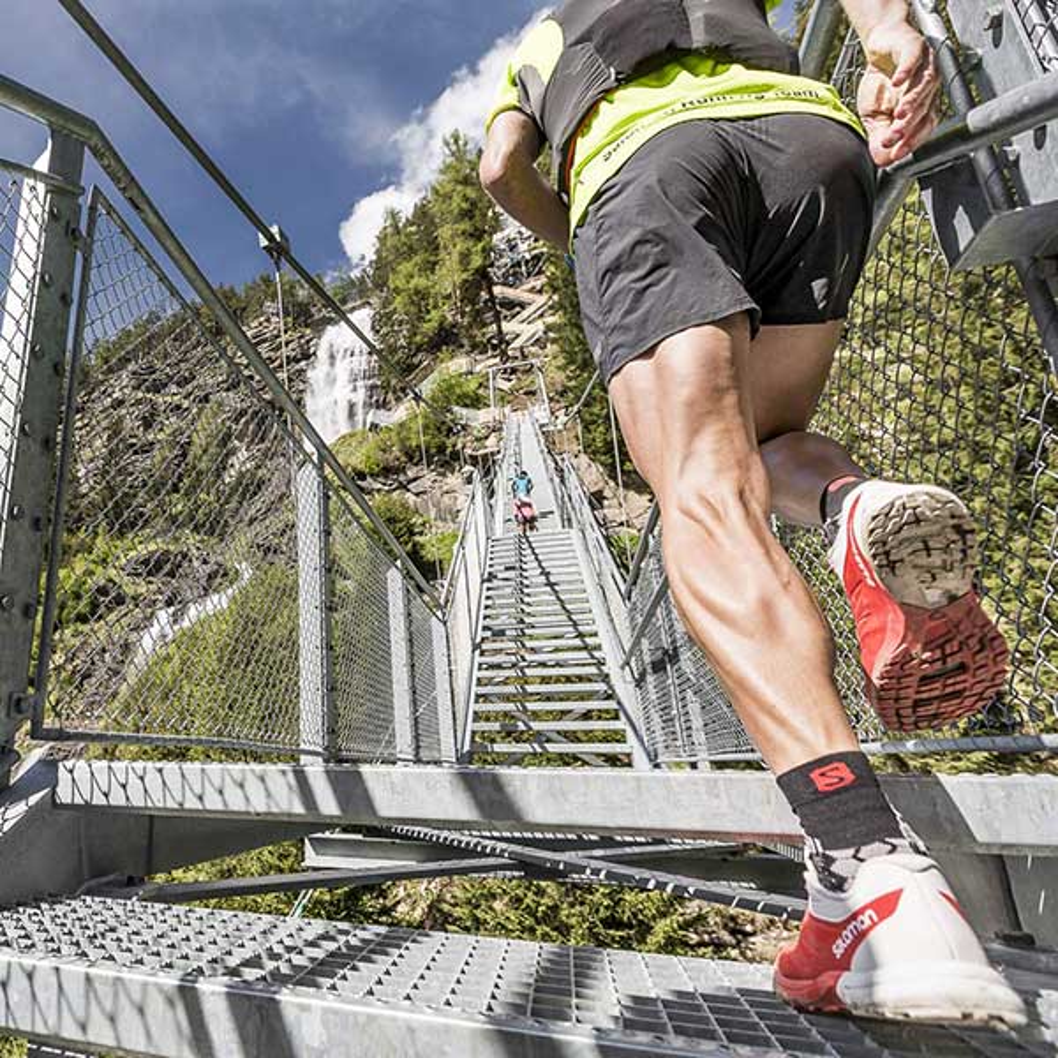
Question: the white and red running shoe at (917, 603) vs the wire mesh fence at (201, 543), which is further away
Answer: The wire mesh fence

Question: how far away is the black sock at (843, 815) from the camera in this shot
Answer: 74.2 cm

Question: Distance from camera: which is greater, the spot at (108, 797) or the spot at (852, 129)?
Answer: The spot at (108, 797)

